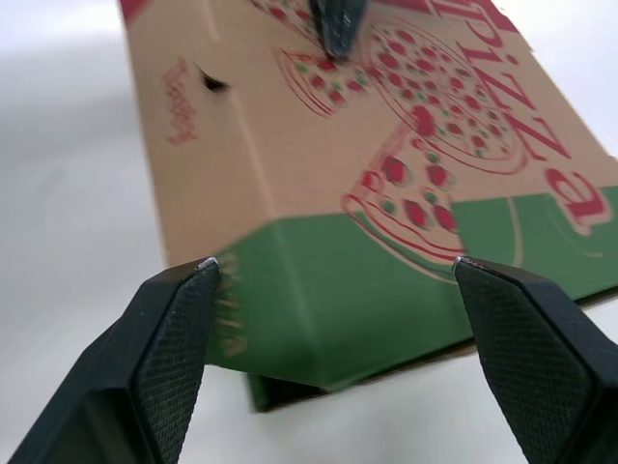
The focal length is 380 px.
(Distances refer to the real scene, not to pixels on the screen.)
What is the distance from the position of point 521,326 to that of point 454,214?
0.229 ft

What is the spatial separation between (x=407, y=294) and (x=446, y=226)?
3.6 centimetres

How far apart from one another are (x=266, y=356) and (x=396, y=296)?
0.04m

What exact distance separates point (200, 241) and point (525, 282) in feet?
0.27

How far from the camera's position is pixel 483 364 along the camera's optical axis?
3.66 inches

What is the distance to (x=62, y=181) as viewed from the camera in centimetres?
21.6

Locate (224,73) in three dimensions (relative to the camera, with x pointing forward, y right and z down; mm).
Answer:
(119, -27, -50)

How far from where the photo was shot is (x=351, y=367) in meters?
0.09

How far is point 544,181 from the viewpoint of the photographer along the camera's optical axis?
0.570ft

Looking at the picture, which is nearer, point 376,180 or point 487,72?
point 376,180

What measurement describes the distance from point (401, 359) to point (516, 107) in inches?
6.30

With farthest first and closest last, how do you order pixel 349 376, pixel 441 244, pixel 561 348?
pixel 441 244 → pixel 349 376 → pixel 561 348

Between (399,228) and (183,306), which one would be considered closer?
(183,306)

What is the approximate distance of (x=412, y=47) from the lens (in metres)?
0.18

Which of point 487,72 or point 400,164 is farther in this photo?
point 487,72

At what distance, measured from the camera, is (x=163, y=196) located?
0.12 metres

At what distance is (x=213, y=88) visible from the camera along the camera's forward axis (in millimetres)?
118

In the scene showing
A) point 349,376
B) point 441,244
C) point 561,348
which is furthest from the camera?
point 441,244

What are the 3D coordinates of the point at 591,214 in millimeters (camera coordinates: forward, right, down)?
(176, 132, -9)

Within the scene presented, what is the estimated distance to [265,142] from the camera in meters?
0.11

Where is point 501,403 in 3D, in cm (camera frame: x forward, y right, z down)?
(8.2, 4.2, 3.8)

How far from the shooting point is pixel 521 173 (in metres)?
0.17

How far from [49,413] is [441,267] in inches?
4.11
